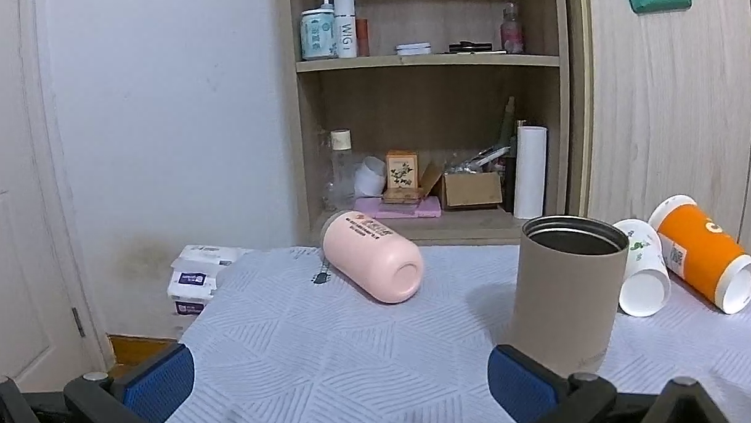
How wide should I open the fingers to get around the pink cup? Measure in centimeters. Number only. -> 6.2
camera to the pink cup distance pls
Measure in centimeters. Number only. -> 39.9
